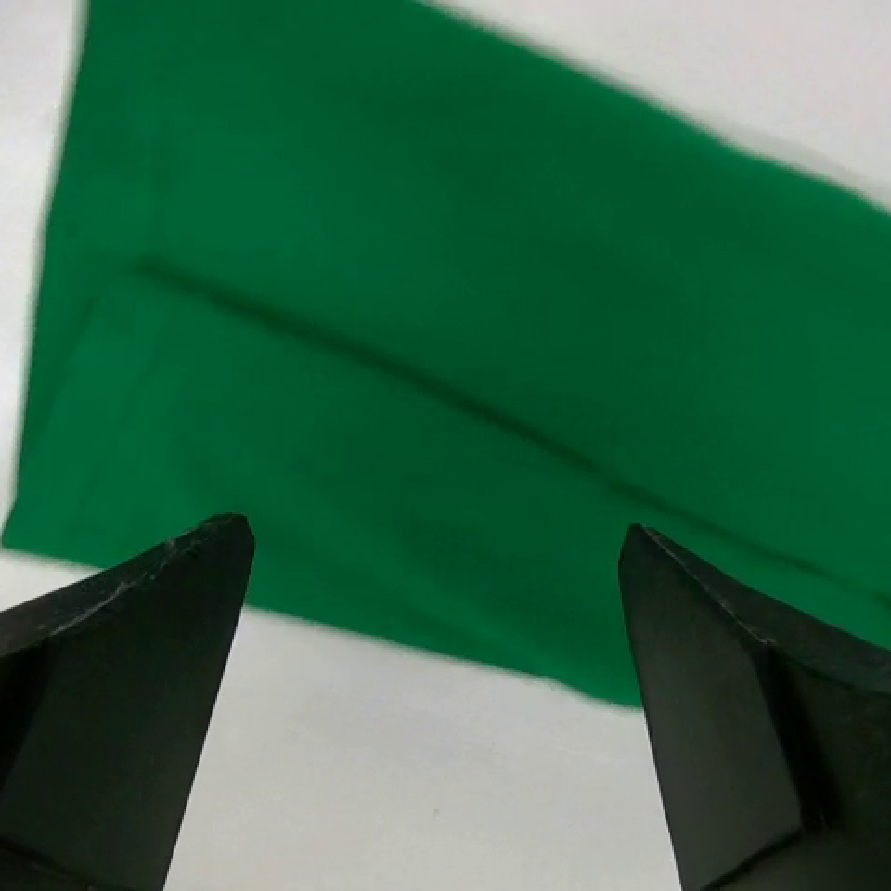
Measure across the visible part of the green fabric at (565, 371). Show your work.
Actual size ≈ 20.3 cm
Endpoints: (491, 661), (635, 98)
Size in pixels = √((635 - 491)² + (661 - 98)²) = 581 px
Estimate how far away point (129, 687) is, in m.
0.10
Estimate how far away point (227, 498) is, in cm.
24.9
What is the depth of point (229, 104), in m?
0.21
